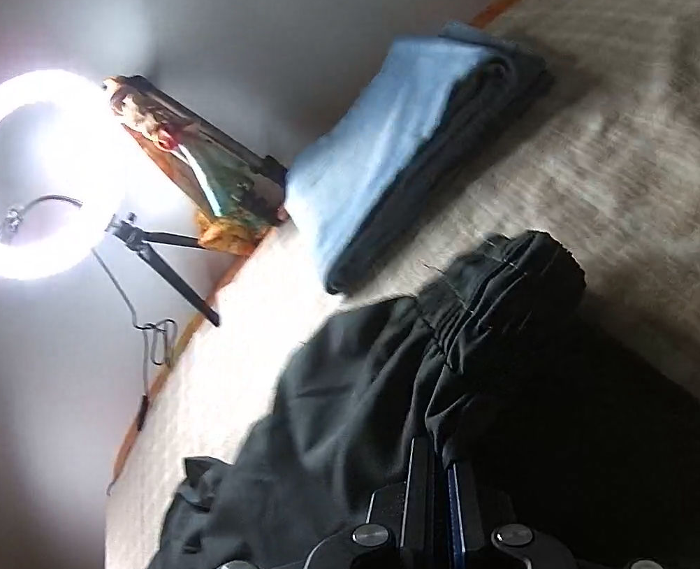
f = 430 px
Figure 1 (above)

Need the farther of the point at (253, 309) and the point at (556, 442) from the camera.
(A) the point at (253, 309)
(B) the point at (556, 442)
(A) the point at (253, 309)
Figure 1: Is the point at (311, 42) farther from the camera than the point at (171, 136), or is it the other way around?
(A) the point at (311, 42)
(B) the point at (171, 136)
(A) the point at (311, 42)
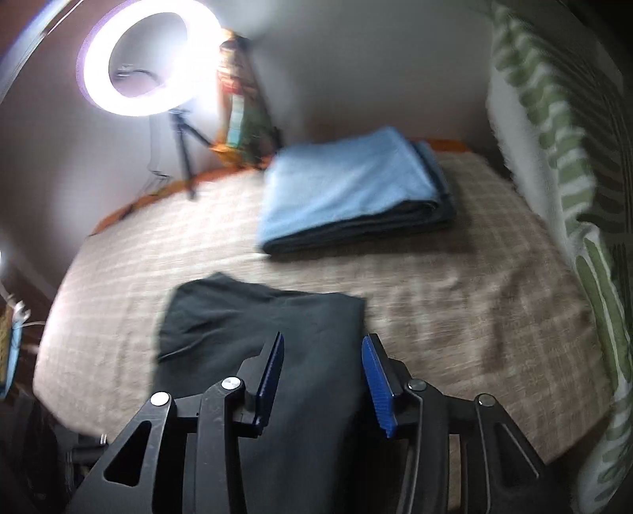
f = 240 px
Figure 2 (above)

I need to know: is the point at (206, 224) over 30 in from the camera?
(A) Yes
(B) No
(B) No
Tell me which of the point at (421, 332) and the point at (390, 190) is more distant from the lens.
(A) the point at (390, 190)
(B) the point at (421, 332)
(A) the point at (390, 190)
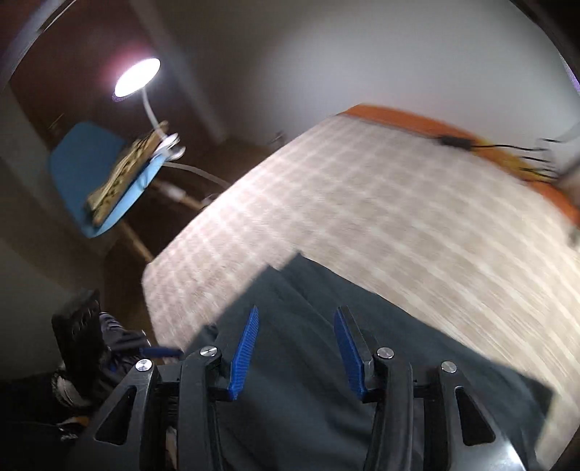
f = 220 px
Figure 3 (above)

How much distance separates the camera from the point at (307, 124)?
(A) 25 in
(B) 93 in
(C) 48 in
(A) 25 in
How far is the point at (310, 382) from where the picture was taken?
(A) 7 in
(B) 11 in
(A) 7 in
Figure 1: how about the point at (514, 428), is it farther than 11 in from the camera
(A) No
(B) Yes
(A) No
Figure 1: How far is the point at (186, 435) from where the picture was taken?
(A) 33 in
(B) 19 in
(B) 19 in
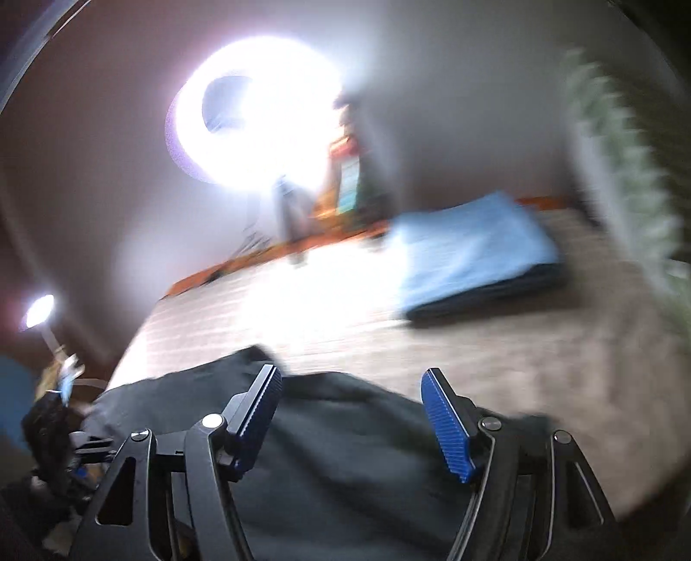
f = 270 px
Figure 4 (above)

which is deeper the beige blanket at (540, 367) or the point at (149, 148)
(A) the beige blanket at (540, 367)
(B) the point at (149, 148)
(B) the point at (149, 148)
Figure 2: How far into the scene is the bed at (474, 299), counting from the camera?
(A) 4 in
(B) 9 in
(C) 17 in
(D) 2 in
(B) 9 in
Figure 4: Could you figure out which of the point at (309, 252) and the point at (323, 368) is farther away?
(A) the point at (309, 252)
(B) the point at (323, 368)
(A) the point at (309, 252)
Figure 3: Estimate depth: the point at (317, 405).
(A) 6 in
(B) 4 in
(A) 6 in
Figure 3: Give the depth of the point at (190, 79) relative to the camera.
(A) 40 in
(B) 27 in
(A) 40 in
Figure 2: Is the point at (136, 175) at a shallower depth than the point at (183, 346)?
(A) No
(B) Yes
(A) No
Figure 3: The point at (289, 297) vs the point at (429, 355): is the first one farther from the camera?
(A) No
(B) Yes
(B) Yes
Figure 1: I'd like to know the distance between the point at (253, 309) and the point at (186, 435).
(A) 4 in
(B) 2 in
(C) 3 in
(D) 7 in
(D) 7 in
